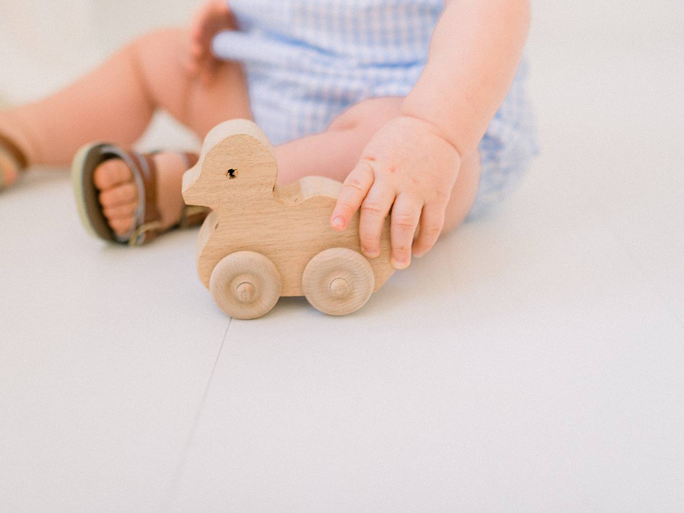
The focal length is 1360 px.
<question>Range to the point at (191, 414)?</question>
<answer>0.681 m</answer>
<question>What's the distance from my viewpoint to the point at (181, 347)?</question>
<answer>0.739 m</answer>
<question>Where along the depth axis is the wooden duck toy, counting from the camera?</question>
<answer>0.759 m</answer>
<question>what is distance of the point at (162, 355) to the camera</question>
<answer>0.732 m</answer>
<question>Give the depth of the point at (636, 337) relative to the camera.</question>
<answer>0.739 m</answer>
